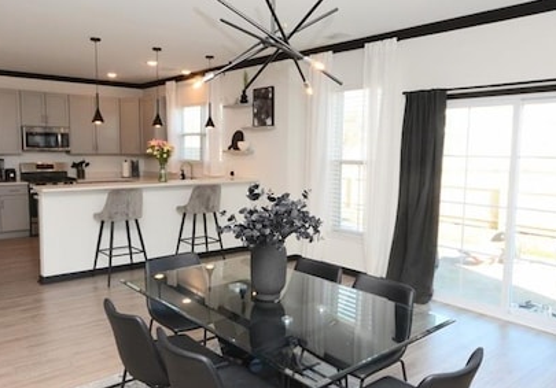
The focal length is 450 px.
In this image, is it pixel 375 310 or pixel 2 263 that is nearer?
pixel 375 310

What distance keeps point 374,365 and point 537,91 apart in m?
2.80

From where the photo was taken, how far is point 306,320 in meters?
2.36

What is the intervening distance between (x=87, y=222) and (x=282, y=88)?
114 inches

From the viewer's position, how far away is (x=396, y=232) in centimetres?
471

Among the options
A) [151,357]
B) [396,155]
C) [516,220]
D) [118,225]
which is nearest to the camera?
[151,357]

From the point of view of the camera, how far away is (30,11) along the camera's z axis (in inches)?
171

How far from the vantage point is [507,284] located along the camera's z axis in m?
4.08

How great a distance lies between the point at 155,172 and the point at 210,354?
716cm

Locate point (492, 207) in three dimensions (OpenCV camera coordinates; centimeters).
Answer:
(201, 13, 416)

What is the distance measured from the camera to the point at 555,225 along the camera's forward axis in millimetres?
3747

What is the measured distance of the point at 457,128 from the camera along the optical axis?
4.41m

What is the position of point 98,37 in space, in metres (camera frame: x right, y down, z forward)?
(-2.06, -1.80, 5.34)

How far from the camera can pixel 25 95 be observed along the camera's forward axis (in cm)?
770

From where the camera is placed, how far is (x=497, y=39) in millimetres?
3934

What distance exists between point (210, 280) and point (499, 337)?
247 centimetres

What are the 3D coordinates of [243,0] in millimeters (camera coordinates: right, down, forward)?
(-279, -1618, 3814)

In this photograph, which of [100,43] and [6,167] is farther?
[6,167]

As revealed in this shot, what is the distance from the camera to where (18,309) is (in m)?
4.35

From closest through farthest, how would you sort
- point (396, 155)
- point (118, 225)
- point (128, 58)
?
1. point (396, 155)
2. point (118, 225)
3. point (128, 58)

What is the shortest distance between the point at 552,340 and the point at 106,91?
8310mm

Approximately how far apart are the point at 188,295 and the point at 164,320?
417mm

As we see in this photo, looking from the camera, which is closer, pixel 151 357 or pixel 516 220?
pixel 151 357
